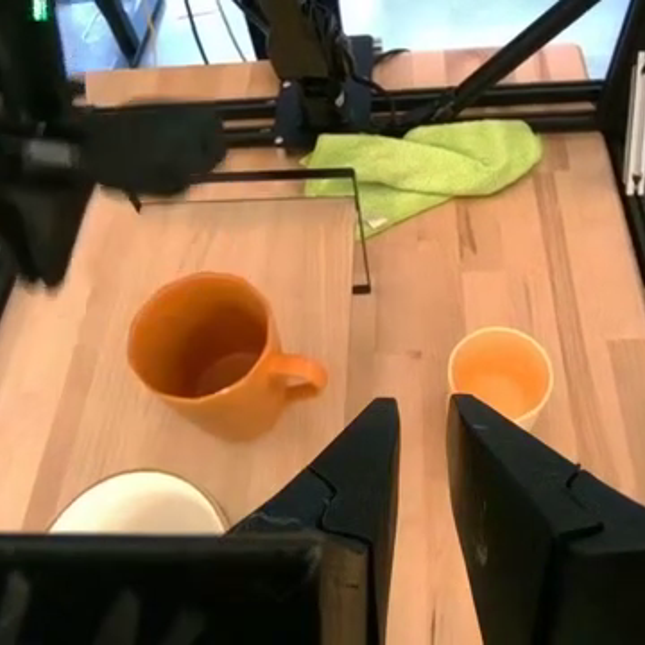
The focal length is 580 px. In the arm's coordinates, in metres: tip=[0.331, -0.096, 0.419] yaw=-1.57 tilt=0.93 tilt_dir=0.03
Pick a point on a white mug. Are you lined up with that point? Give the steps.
White mug: at (135, 506)
Going straight down, the gripper lands at: (404, 641)
Error right in the image ≈ -0.132 m
Error up in the image ≈ 0.039 m
Image right, in the arm's axes = (cos(yaw), sin(yaw)) = (cos(-1.57), sin(-1.57)) = (0.001, -1.000)
Image up, in the arm's axes = (-sin(yaw), cos(yaw)) = (1.000, 0.001)
Move = error right × image right + error up × image up = -0.132 × (0.001, -1.000) + 0.039 × (1.000, 0.001) = (0.039, 0.132) m
Goal = tip + move = (0.331, -0.096) + (0.039, 0.132) = (0.370, 0.036) m
Length of the move = √(0.039² + 0.132²) = 0.138 m
Lined up (within 0.02 m)? 0.138 ≥ 0.02, so no
